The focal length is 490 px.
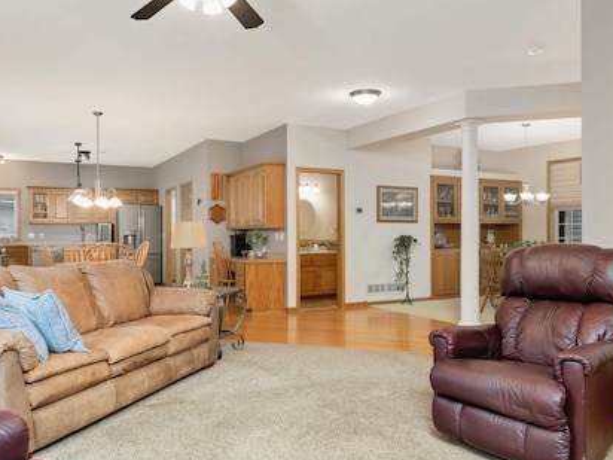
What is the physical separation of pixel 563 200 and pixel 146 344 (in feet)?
27.8

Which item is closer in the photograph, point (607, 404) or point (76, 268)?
point (607, 404)

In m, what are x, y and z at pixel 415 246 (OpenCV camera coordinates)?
(1.81, 0.28, 8.24)

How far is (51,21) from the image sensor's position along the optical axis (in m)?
3.72

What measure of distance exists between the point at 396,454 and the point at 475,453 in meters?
0.41

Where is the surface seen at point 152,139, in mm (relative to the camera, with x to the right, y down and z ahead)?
(-2532, -1484, 8089)

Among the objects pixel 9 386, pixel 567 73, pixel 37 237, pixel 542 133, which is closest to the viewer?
pixel 9 386

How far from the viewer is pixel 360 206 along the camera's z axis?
303 inches

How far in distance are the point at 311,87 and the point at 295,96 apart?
38 cm

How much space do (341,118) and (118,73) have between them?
121 inches

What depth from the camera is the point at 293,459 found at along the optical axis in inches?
97.5

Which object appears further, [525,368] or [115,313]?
[115,313]

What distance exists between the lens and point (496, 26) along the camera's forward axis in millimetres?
3969

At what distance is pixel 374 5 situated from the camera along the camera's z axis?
3.59 m

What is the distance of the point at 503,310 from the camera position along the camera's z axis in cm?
306

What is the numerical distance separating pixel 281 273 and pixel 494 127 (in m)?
4.15

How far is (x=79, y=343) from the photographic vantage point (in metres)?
2.98

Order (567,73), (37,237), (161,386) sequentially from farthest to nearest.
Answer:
1. (37,237)
2. (567,73)
3. (161,386)

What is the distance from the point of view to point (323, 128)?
24.4 feet

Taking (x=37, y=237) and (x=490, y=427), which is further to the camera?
(x=37, y=237)

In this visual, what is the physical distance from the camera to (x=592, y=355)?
2228 mm

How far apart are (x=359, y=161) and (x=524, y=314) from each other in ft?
16.5

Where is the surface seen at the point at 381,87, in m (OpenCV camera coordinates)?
(0.82, -1.56, 5.47)
